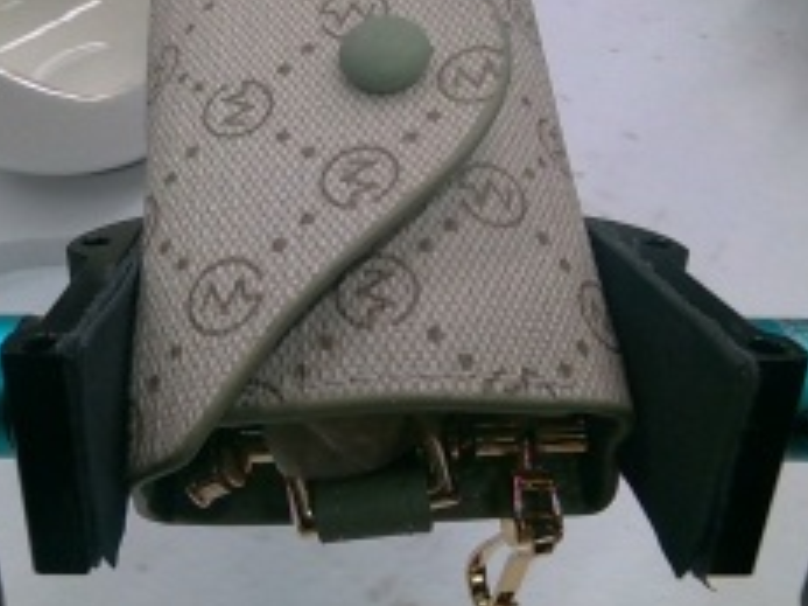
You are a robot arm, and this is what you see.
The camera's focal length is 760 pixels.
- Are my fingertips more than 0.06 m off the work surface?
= Yes.
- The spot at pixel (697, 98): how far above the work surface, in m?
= 0.000
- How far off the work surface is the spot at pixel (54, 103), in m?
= 0.070
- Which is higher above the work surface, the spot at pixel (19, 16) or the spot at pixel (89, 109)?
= spot at pixel (89, 109)
